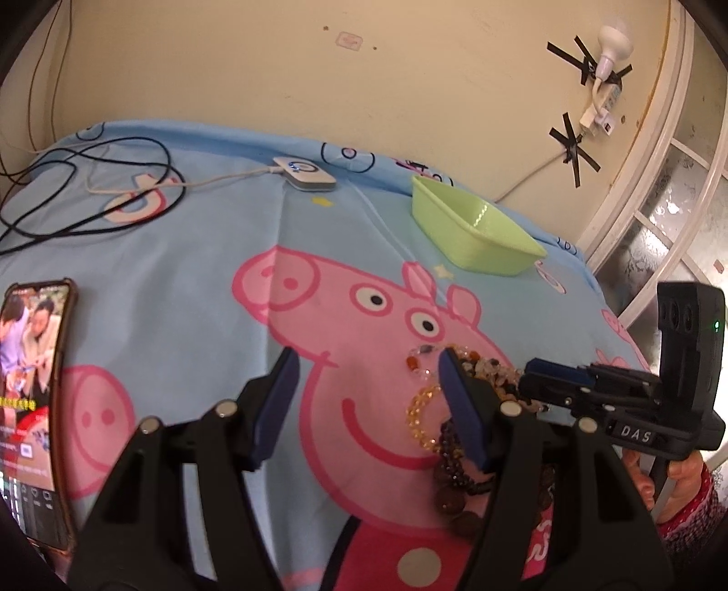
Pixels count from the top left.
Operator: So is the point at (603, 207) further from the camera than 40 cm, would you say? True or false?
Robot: True
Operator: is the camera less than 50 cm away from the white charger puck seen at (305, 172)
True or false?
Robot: True
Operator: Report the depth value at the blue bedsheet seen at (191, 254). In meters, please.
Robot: Close to 0.177 m.
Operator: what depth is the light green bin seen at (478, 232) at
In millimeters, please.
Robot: Maybe 262 mm.
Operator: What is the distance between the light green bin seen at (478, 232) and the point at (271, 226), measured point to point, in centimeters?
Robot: I get 19.8 cm.
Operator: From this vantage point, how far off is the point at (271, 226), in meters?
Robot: Its depth is about 0.237 m.
